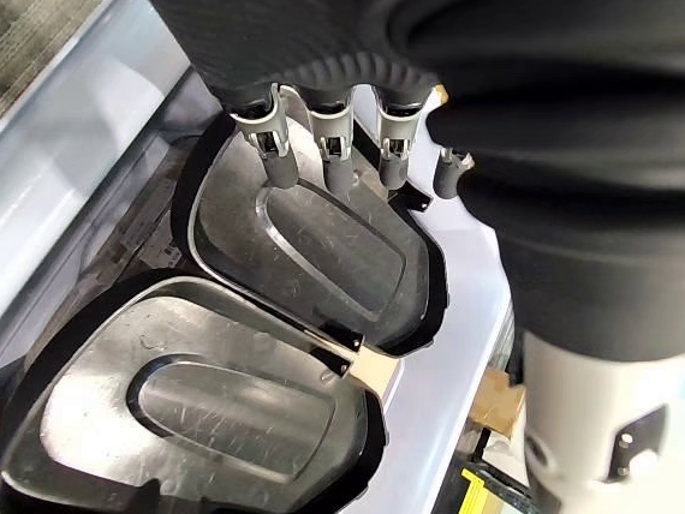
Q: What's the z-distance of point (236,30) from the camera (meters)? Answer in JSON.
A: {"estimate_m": 0.071}
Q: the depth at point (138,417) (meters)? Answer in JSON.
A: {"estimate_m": 0.231}
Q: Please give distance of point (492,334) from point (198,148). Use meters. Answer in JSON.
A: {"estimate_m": 0.366}
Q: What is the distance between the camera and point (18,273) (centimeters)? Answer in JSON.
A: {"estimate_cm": 11.3}
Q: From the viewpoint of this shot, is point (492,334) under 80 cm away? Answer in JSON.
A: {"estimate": true}
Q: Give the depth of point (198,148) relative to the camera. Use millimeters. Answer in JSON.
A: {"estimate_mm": 219}
